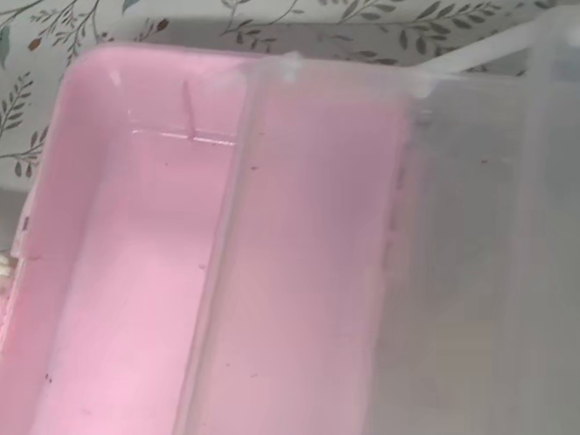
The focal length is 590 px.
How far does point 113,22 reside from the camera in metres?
0.369

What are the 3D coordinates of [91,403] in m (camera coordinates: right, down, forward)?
(-0.101, 0.091, 0.291)

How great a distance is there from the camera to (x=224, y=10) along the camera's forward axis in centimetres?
37.3

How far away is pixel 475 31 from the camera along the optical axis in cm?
37.2

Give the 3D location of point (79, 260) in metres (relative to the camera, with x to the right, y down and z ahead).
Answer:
(-0.115, 0.022, 0.314)

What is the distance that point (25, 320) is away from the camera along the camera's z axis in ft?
0.833

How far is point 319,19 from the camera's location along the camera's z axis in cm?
37.2

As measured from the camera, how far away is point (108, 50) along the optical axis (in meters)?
0.273

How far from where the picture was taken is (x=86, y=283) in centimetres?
31.0

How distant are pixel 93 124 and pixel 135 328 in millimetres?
106

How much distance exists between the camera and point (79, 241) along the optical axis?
0.314 m

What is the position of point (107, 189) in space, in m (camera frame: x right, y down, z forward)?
(-0.103, -0.016, 0.328)

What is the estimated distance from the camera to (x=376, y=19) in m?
0.373
